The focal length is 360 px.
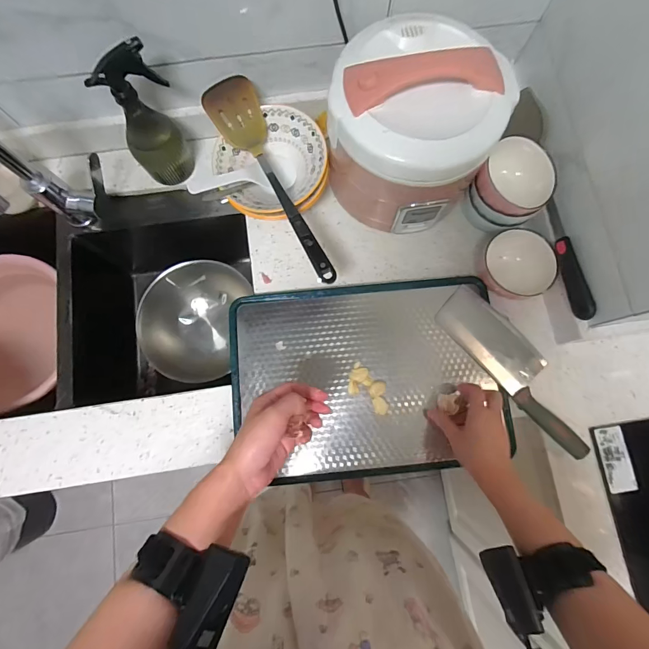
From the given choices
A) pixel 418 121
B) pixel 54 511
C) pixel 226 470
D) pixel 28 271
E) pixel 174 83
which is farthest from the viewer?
pixel 54 511

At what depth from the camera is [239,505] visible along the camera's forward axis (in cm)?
34.2

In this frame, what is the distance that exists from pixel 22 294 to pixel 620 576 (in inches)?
49.21

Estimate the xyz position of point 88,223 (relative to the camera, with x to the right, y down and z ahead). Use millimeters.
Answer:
(-428, -183, 653)

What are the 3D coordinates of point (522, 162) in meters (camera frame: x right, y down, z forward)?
(0.299, -0.245, 0.546)

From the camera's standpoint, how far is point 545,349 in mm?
600

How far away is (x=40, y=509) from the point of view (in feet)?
3.97

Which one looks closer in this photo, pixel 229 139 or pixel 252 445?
pixel 252 445

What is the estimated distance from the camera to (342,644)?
315 millimetres

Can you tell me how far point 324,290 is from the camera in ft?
1.96

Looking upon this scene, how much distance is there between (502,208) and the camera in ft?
1.77

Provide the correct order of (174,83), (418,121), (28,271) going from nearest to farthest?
(418,121) < (174,83) < (28,271)

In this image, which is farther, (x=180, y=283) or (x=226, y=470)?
(x=180, y=283)

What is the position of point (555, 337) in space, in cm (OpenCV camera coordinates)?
(38.4, 2.1, 60.1)

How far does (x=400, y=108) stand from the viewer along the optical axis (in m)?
0.43

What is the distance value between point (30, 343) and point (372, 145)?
90.8cm

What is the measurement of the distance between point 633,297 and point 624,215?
106mm

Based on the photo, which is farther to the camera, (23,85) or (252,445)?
(23,85)

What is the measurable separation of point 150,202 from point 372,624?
0.70 metres

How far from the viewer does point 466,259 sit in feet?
2.07

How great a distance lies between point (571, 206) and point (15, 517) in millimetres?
1589

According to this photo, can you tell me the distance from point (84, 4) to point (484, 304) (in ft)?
2.27

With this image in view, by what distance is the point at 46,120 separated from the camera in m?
0.60
